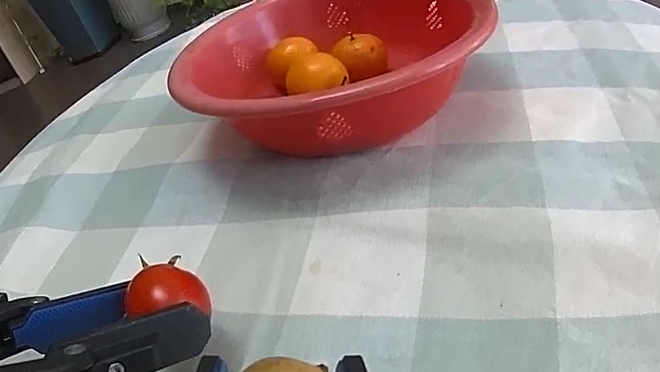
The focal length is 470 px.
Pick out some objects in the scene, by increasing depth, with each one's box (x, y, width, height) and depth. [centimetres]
- orange fruit: [285, 52, 64, 42], 26.0 cm
- orange fruit: [330, 33, 58, 49], 27.5 cm
- orange fruit: [265, 36, 54, 55], 29.9 cm

